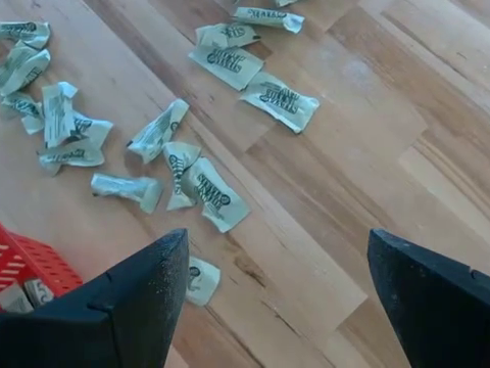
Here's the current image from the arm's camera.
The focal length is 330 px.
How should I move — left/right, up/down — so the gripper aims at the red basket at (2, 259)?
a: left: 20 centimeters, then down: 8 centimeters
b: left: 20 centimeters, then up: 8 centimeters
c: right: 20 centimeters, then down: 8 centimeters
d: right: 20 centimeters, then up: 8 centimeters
a: left: 20 centimeters, then down: 8 centimeters

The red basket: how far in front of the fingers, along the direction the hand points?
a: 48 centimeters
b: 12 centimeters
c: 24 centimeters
b: 12 centimeters

